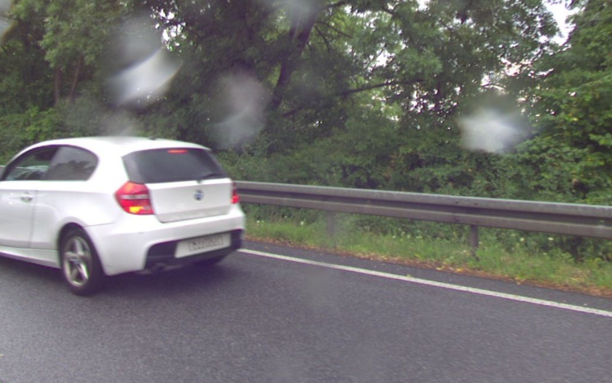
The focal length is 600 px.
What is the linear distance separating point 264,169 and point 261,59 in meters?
8.11

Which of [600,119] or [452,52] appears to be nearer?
[600,119]

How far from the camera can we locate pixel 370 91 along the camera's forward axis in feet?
42.2

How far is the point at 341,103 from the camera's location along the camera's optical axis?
13687 mm

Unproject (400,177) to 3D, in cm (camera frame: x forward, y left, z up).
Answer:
(990, -153, 25)

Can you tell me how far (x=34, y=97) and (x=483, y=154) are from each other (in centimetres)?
1707

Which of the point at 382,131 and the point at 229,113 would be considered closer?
the point at 382,131

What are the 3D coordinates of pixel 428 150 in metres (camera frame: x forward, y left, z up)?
(9.94, -2.00, 0.67)

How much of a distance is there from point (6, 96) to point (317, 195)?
21.1 m

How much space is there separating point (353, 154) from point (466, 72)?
2.58 meters

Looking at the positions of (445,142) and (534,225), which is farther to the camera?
(445,142)

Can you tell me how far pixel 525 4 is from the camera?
35.4ft

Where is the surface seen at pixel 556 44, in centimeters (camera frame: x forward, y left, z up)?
(1033, -432, 248)

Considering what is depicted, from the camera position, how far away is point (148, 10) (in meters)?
13.8

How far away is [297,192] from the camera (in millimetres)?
4622

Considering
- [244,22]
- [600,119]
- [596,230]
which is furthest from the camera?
[244,22]

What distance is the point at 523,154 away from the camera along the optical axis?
972 centimetres

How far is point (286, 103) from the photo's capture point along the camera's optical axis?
13.4 metres

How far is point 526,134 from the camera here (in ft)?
33.0

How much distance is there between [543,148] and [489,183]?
90 cm

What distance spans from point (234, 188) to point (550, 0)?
9.08 meters

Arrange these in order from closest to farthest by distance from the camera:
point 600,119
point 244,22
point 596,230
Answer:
point 596,230 → point 600,119 → point 244,22

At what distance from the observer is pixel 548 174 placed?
29.8ft
